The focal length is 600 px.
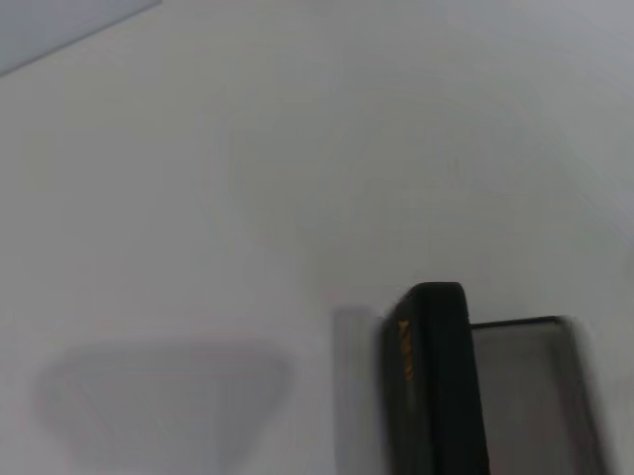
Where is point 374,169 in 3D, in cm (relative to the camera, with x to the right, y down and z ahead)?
(3.6, -3.9, 33.3)

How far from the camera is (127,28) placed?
0.384m

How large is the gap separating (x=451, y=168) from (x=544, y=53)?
0.098 m

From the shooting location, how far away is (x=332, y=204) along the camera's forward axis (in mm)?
326

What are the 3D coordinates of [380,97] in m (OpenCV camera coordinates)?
(0.041, -0.083, 0.351)

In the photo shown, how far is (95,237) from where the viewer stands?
0.326m

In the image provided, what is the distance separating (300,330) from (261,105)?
0.450 feet

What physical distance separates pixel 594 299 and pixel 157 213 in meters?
0.230

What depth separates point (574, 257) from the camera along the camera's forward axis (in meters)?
0.307

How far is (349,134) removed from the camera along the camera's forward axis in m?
0.343

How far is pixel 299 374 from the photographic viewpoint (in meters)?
0.293

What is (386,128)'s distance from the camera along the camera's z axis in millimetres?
343

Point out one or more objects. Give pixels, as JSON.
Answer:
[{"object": "lid", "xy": [431, 386]}]

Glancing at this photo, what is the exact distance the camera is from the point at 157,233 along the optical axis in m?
0.326

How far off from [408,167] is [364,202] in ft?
0.106
